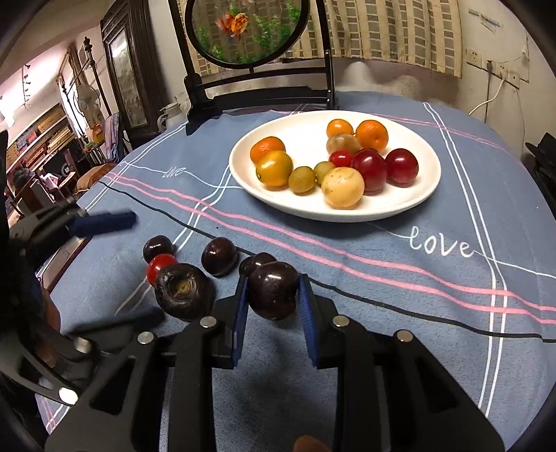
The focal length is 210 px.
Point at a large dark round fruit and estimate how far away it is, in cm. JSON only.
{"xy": [184, 291], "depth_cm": 14.3}
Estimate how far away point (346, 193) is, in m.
0.171
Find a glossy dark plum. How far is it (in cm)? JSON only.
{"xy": [252, 261], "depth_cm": 15.0}
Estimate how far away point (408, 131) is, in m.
0.238
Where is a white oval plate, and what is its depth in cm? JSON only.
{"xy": [302, 132], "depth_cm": 31.0}
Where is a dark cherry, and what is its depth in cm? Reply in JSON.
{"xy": [219, 258], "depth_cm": 16.3}
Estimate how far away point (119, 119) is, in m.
1.298
